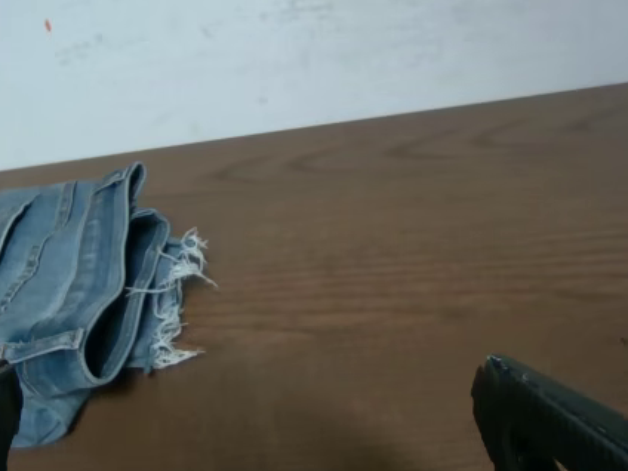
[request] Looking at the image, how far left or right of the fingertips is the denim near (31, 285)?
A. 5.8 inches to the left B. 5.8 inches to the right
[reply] A. 5.8 inches to the left
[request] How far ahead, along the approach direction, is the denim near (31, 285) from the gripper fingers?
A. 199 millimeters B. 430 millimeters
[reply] A. 199 millimeters
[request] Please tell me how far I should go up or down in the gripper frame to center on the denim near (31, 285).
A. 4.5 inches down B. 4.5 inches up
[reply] A. 4.5 inches down
